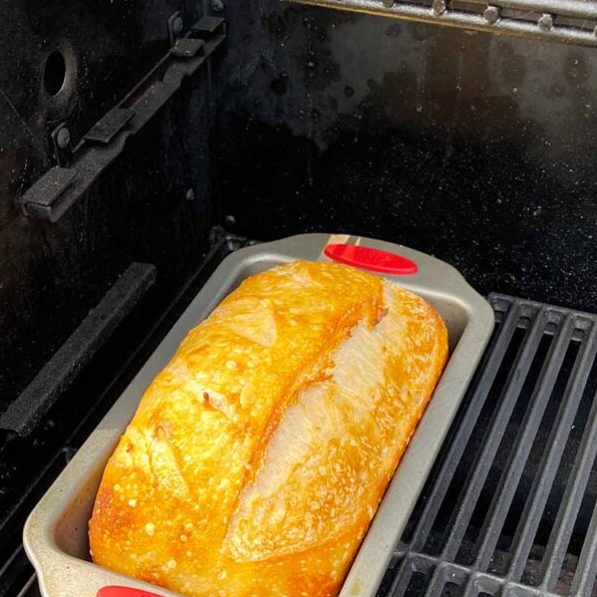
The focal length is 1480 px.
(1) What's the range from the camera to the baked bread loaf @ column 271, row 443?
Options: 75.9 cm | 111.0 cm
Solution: 75.9 cm
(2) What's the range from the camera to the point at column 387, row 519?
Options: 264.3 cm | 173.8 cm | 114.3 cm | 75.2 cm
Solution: 75.2 cm
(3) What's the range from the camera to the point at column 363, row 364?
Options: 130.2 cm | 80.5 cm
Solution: 80.5 cm
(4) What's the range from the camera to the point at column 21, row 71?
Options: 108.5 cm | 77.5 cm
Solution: 77.5 cm
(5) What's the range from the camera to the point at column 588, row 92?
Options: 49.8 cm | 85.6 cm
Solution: 85.6 cm
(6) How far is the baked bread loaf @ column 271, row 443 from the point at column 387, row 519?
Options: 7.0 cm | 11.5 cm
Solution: 7.0 cm
